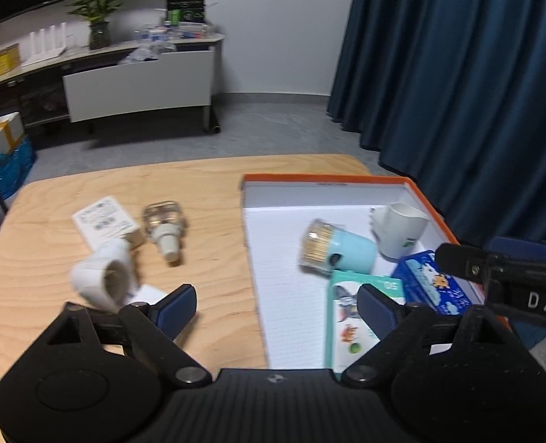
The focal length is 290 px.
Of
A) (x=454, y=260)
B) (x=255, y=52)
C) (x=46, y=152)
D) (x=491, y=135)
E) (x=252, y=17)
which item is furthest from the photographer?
(x=255, y=52)

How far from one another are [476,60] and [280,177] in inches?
36.29

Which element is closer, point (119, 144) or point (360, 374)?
point (360, 374)

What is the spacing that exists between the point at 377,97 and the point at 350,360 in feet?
4.23

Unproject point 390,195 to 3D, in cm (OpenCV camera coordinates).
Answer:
(16.2, -3.6, 37.7)

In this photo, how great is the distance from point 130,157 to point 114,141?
0.19 meters

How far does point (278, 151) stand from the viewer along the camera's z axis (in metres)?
1.24

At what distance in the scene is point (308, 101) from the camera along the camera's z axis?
66.38 inches

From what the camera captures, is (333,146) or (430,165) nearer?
(430,165)

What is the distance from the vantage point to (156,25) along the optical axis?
1.11m

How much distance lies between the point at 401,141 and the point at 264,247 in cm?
107.4

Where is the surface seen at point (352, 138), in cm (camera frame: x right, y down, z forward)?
(41.6, -43.6, 144.0)

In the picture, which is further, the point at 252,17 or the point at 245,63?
the point at 245,63

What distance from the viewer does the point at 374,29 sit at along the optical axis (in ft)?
3.60

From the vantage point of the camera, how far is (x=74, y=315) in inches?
3.11

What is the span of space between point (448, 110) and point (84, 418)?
121.2cm

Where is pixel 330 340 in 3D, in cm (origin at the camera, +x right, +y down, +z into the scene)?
(4.5, 9.3, 21.1)

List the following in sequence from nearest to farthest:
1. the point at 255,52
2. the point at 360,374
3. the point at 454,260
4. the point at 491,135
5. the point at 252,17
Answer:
1. the point at 360,374
2. the point at 454,260
3. the point at 491,135
4. the point at 252,17
5. the point at 255,52

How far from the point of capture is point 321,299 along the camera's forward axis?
0.27m

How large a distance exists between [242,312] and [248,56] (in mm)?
1526

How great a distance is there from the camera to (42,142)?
111.8cm

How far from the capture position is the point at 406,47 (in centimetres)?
100.4

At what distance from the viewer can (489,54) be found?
2.092 ft
